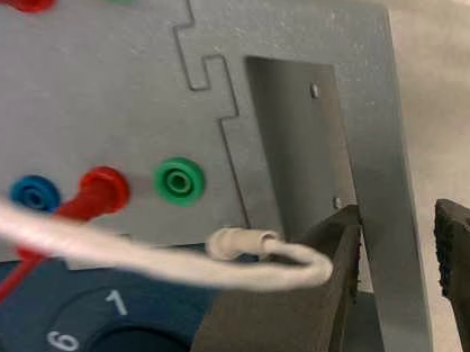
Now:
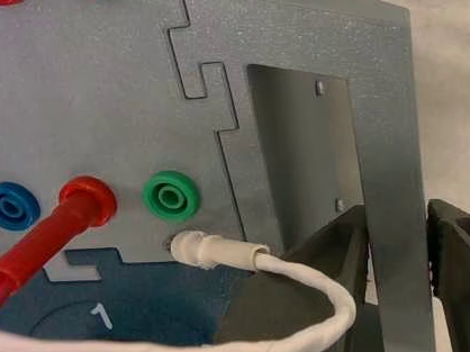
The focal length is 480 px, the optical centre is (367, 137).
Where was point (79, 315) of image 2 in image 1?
[95, 303]
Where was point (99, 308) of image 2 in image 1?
[114, 295]
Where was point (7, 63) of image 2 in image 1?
[31, 60]
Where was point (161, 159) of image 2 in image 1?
[170, 147]
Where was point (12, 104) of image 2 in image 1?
[36, 98]
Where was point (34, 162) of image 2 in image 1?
[55, 151]
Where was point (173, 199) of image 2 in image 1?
[181, 184]
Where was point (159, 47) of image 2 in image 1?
[164, 37]
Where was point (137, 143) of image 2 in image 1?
[147, 127]
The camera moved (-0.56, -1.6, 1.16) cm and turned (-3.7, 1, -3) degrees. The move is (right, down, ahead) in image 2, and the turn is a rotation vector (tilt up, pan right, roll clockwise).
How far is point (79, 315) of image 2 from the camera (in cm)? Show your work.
Match in image 1: (95, 303)
Lens distortion: small
Corrected for the turn = (95, 303) rotated by (3.7, -1, 3) degrees = (82, 256)
Disparity in y = 256 - 315 = -59 px
Pixels from centre = 256 - 137 = 119 px
Depth = (focal length × move down - pixels from centre × move ahead) / disparity = (480 × (-1.6) - 119 × 1.16) / (-59) = (-768 - 138.04) / (-59) = -906.04 / (-59) = 15.4 cm
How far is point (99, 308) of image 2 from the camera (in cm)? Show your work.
Match in image 1: (114, 295)
Lens distortion: small
Corrected for the turn = (114, 295) rotated by (3.7, -1, 3) degrees = (101, 249)
Disparity in y = 249 - 308 = -59 px
Pixels from centre = 249 - 137 = 112 px
Depth = (focal length × move down - pixels from centre × move ahead) / disparity = (480 × (-1.6) - 112 × 1.16) / (-59) = (-768 - 129.92) / (-59) = -897.92 / (-59) = 15.2 cm
